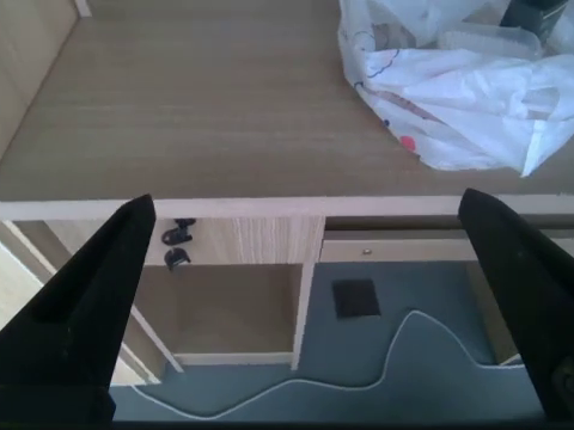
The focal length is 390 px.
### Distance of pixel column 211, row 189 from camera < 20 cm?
no

